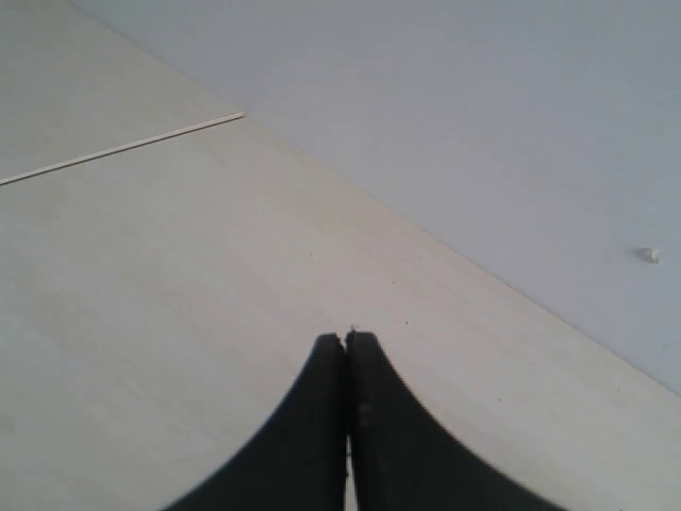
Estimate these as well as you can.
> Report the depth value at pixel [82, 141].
50.0 centimetres
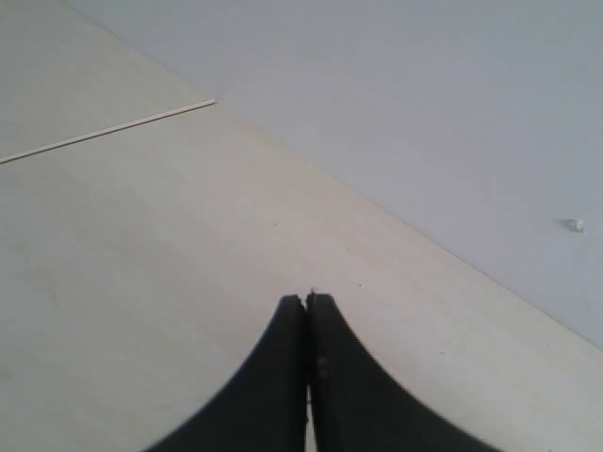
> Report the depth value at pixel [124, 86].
61.4 centimetres
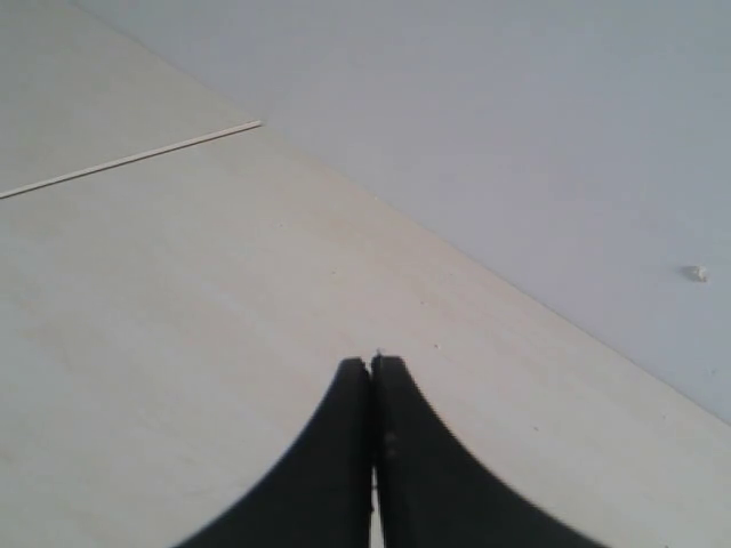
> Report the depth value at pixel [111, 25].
73.4 centimetres
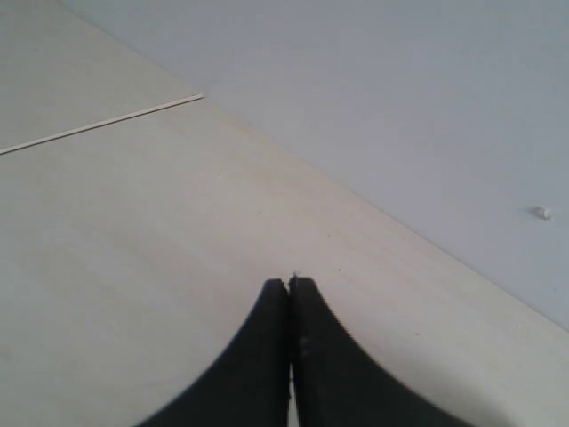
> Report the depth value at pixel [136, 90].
62.0 centimetres
